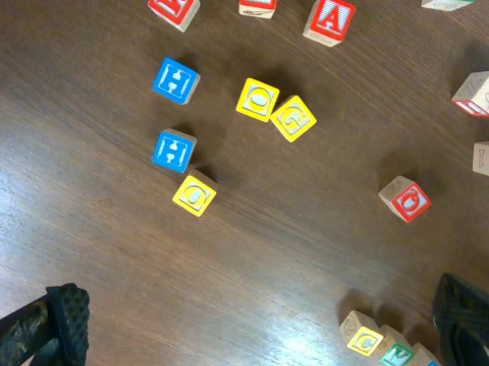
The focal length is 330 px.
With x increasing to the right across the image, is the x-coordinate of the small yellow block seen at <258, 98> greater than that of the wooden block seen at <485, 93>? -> No.
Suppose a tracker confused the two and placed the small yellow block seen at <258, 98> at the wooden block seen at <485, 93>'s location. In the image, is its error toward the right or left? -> Right.
